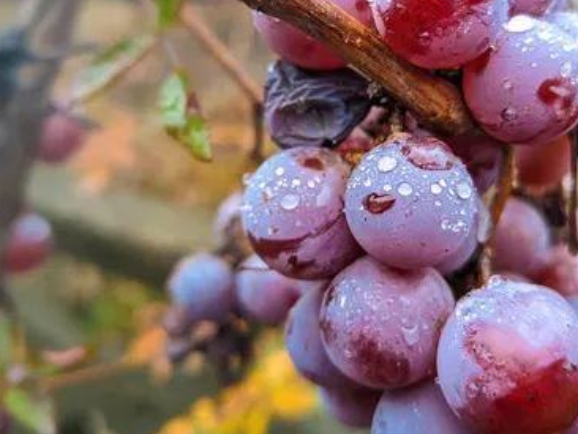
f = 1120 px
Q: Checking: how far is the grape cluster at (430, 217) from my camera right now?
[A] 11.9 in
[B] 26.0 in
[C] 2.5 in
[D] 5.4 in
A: D
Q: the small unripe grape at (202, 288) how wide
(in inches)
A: 0.4 in
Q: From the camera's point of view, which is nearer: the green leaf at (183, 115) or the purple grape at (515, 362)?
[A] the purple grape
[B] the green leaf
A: A
